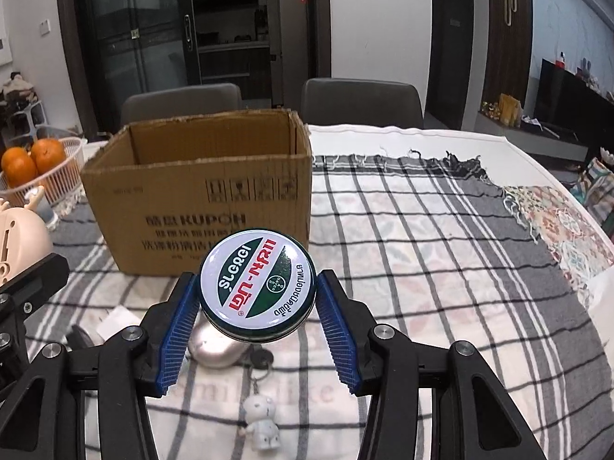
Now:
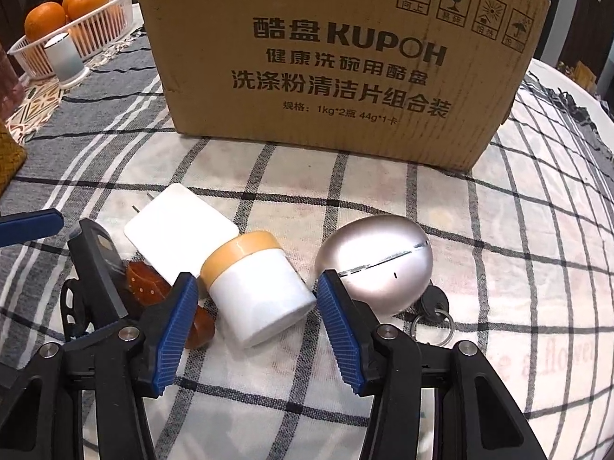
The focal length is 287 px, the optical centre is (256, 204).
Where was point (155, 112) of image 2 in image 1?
[106, 259]
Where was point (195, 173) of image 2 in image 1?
[131, 298]
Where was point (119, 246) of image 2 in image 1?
[93, 340]
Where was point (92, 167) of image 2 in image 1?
[72, 294]
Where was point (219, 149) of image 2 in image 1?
[144, 282]
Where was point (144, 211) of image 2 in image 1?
[104, 319]
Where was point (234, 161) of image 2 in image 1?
[152, 289]
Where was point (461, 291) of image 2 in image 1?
[284, 349]
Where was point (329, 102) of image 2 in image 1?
[194, 253]
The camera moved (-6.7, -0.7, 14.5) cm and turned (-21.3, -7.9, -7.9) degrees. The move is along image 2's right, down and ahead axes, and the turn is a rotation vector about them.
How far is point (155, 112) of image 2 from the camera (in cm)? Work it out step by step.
In image 1: (106, 259)
Lens distortion: too large to triangulate
Estimated depth: about 23.9 cm
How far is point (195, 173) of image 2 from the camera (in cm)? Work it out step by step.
In image 1: (131, 298)
Lens distortion: too large to triangulate
Estimated depth: about 19.3 cm
